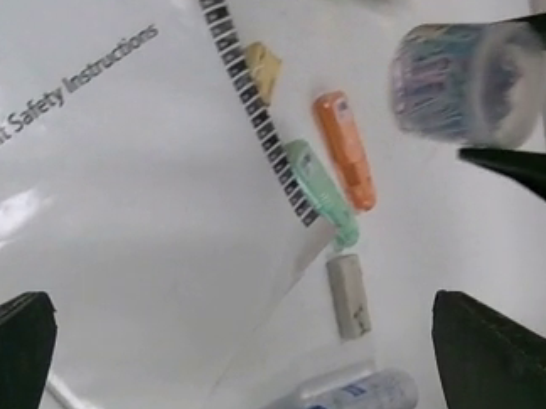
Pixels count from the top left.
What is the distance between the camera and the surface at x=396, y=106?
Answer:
0.335 meters
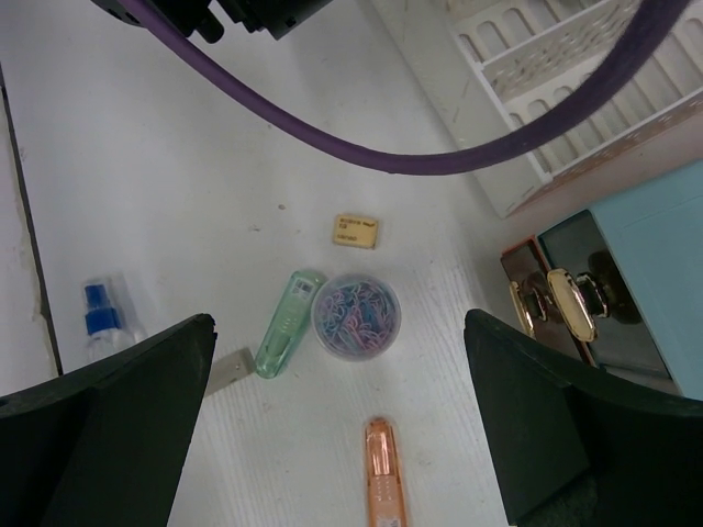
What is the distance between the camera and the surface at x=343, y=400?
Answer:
0.328 meters
